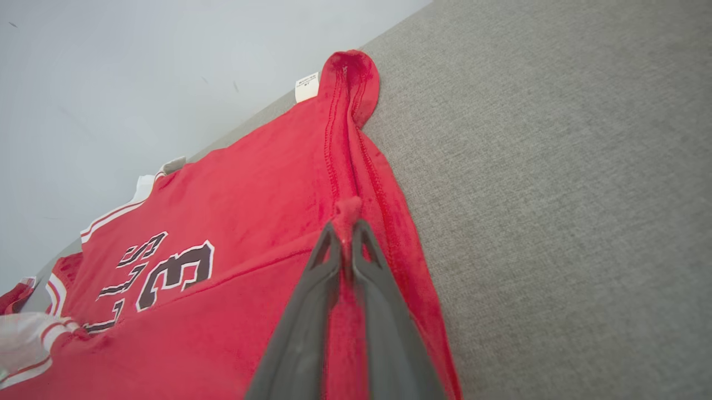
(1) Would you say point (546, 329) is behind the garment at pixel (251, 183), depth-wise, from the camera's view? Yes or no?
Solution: No.
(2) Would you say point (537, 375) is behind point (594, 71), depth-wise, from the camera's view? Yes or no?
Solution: No.
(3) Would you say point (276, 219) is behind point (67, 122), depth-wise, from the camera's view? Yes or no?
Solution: No.
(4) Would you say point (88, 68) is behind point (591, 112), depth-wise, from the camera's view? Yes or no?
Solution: Yes.
